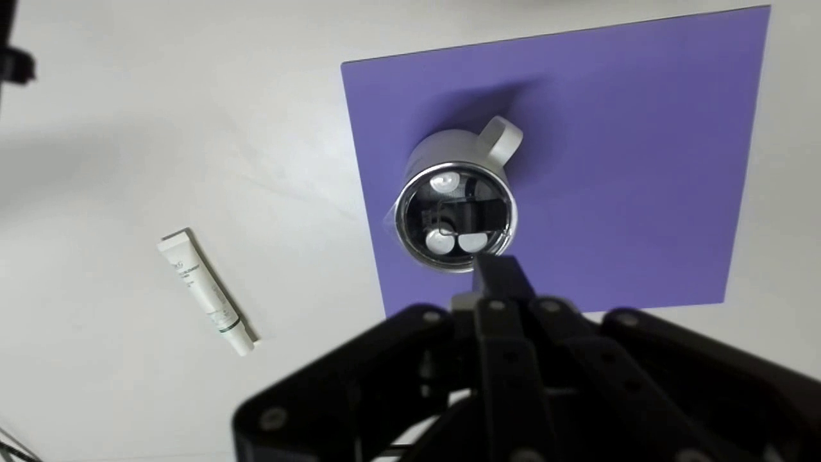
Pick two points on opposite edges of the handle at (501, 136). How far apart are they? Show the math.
True span: about 2.8 cm
Endpoints: (487, 156), (512, 123)
Apparent span = sqrt((512 - 487)^2 + (156 - 123)^2) = 41 px
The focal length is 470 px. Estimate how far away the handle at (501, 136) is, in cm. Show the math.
Depth = focal length * true span / apparent span = 470 * 2.8 / 41 = 32.1 cm
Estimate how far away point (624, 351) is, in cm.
10.0
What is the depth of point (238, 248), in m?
0.46
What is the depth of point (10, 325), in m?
0.52
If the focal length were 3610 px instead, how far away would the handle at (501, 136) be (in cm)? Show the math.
Depth = focal length * true span / apparent span = 3610 * 2.8 / 41 = 246.5 cm
